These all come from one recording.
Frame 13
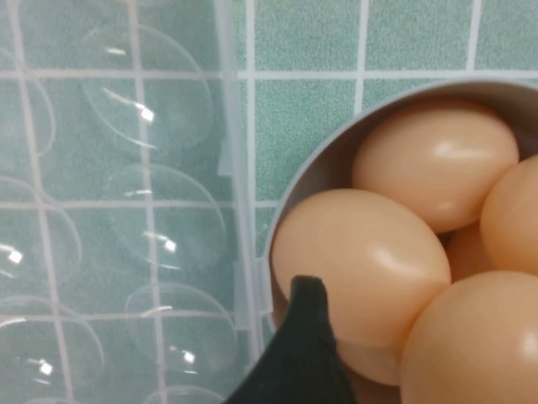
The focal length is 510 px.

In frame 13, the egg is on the right.
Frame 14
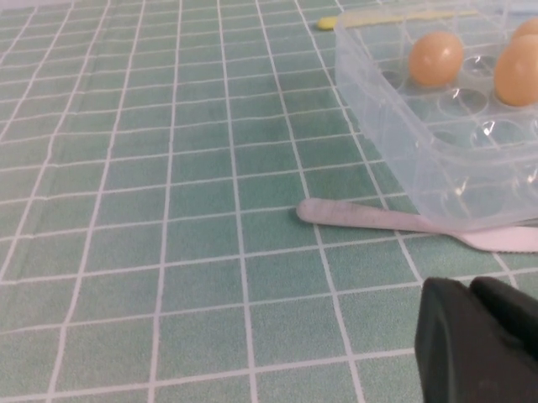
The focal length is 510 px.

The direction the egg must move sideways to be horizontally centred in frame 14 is left.
